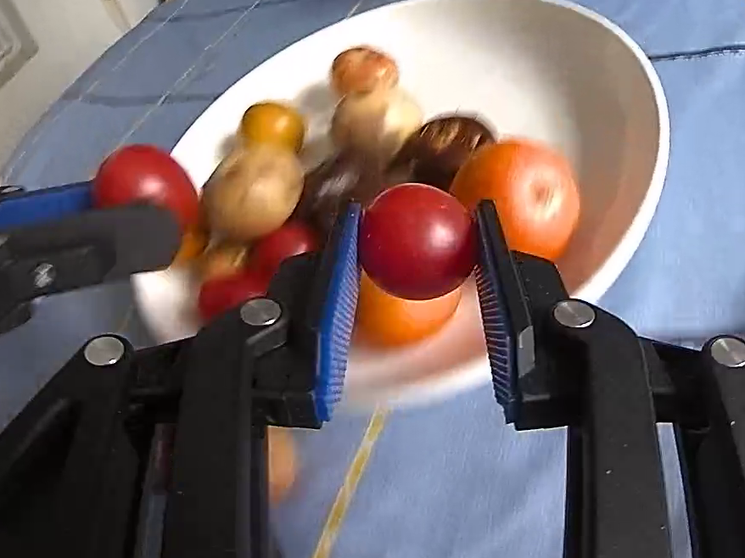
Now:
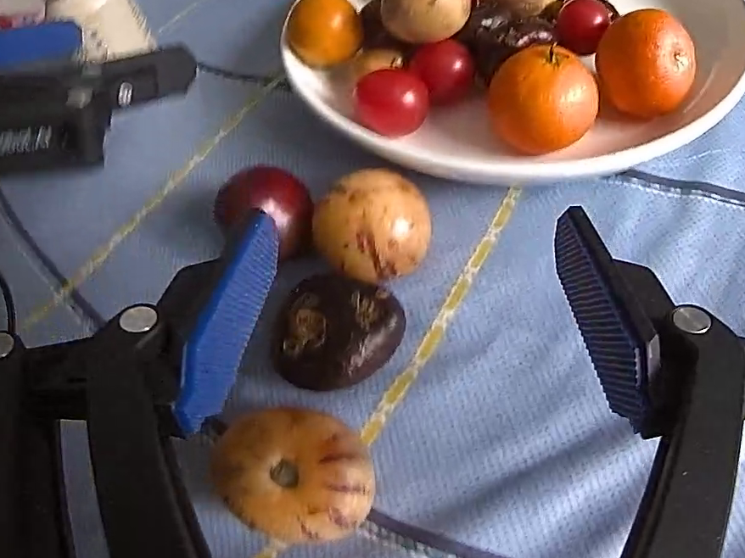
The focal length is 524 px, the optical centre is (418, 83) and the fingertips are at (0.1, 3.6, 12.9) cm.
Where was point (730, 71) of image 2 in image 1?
[642, 165]
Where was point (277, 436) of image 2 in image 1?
out of view
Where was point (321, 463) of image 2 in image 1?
out of view
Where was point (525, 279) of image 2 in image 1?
[409, 494]
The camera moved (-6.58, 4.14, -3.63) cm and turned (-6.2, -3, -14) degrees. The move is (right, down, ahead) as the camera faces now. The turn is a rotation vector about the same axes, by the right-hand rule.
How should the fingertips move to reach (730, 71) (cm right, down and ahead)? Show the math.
Match in image 1: (642, 165)
Lens distortion: too large to triangulate
Depth by eye ≈ 20.7 cm
Right of the camera ≈ 14.1 cm
Down from the camera ≈ -0.5 cm
From the fingertips = (right, down, depth) - fingertips = (14.1, -0.5, 20.7) - (0.1, 3.6, 12.9) = (14.0, -4.1, 7.8) cm
Between the fingers? no
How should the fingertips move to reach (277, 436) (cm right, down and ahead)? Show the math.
Match in image 1: out of view, so can't triangulate
Depth by eye ≈ 11.7 cm
Right of the camera ≈ -3.9 cm
Down from the camera ≈ 9.8 cm
From the fingertips = (right, down, depth) - fingertips = (-3.9, 9.8, 11.7) - (0.1, 3.6, 12.9) = (-4.0, 6.2, -1.2) cm
Between the fingers? no
